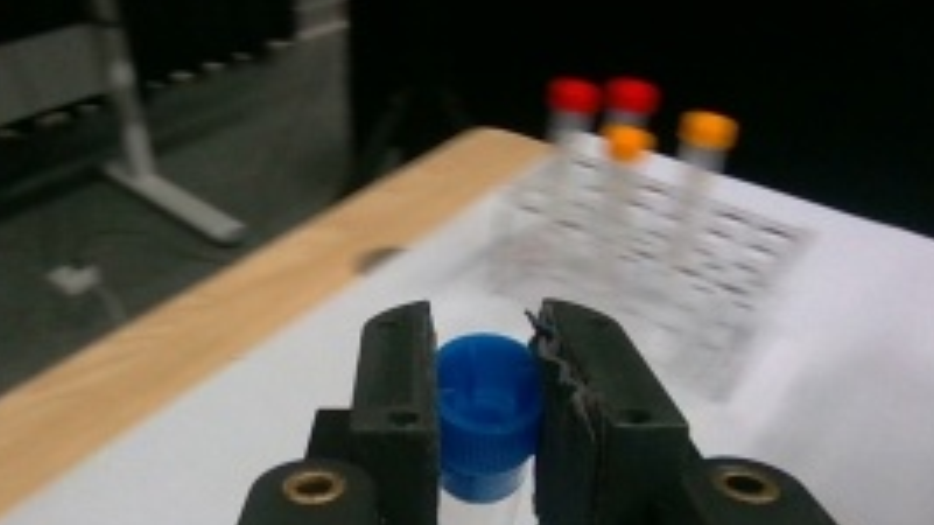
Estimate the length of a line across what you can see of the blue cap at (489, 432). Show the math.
Real span ~ 2.2 cm
Endpoints: (489, 334), (489, 502)
Span in pixels = 502 - 334 = 168 px
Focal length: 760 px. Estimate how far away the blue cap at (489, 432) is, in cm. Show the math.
Depth = focal length * real span / span in pixels = 760 * 2.2 / 168 = 10.0 cm
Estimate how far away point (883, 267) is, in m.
0.52
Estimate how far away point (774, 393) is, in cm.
41.6
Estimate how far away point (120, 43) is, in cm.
160.9
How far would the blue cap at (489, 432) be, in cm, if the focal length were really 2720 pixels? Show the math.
Depth = focal length * real span / span in pixels = 2720 * 2.2 / 168 = 35.6 cm
